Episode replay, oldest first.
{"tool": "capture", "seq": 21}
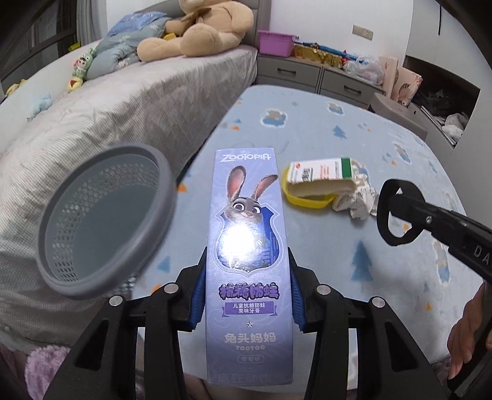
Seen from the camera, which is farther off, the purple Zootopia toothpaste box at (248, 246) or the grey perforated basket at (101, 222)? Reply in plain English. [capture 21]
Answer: Of the purple Zootopia toothpaste box at (248, 246) and the grey perforated basket at (101, 222), the more distant from the viewpoint is the grey perforated basket.
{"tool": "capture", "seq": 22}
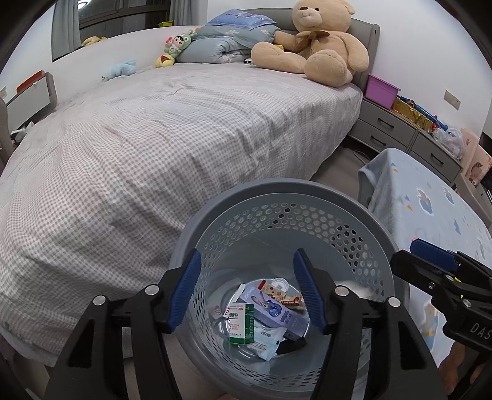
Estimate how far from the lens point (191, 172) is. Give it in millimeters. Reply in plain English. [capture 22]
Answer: Point (191, 172) is at a depth of 256 mm.
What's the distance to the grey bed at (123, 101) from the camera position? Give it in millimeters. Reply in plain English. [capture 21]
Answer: The grey bed at (123, 101) lies at roughly 361 mm from the camera.
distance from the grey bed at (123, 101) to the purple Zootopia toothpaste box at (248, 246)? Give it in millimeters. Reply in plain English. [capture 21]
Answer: The distance from the grey bed at (123, 101) to the purple Zootopia toothpaste box at (248, 246) is 520 mm.
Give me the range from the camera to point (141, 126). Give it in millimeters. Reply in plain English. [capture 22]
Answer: The image puts point (141, 126) at a depth of 245 mm.
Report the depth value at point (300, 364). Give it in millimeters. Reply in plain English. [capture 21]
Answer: Point (300, 364) appears at a camera distance of 127 mm.
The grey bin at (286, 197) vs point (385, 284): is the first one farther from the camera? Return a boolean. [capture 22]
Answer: True
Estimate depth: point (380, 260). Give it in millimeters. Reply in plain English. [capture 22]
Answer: Along the camera's viewing axis, point (380, 260) is 197 mm out.
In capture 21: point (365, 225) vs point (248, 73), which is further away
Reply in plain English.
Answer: In terms of distance to the camera, between point (365, 225) and point (248, 73) the larger belongs to point (248, 73).
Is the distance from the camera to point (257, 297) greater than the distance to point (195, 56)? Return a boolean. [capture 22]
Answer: False
